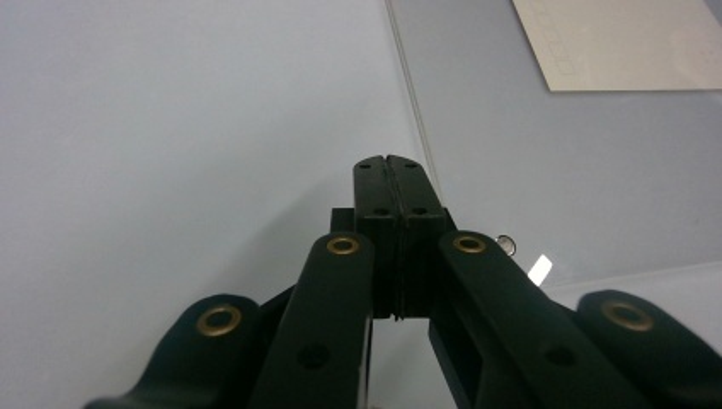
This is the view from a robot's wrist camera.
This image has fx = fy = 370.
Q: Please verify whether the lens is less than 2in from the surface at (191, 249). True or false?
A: False
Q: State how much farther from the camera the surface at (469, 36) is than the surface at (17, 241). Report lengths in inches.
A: 3in
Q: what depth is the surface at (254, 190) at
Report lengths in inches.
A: 5in
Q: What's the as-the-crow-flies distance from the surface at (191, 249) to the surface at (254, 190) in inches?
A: 1in
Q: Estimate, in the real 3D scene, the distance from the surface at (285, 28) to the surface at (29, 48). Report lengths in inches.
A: 4in
